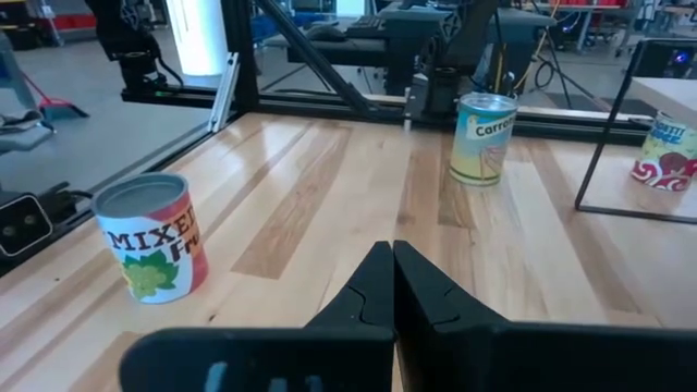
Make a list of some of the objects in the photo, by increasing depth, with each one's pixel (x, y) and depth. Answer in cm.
- carrot can: [148, 221]; 24.0 cm
- black camera: [24, 223]; 31.0 cm
- mixed fruit can: [486, 121]; 40.2 cm
- mixed fruit can: [668, 159]; 43.0 cm
- red dustpan: [52, 109]; 282.3 cm

